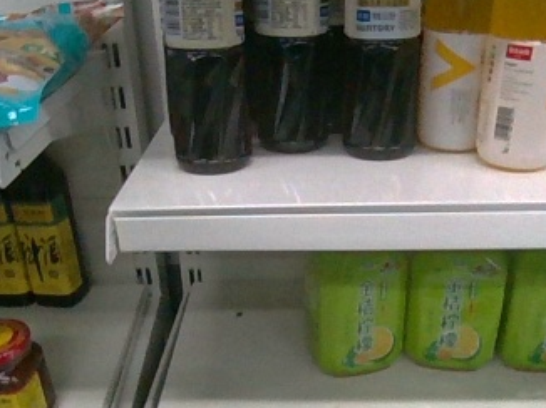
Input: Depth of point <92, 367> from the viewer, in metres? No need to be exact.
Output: 0.76 meters
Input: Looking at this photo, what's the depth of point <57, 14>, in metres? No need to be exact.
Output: 0.72 meters
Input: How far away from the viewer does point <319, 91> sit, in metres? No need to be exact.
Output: 0.60 meters
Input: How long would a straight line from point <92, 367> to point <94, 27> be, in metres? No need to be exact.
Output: 0.37 meters
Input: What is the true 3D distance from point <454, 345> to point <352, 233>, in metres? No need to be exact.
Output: 0.28 meters
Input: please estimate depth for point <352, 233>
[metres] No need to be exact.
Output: 0.50 meters
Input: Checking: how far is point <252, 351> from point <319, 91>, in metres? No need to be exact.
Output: 0.33 meters
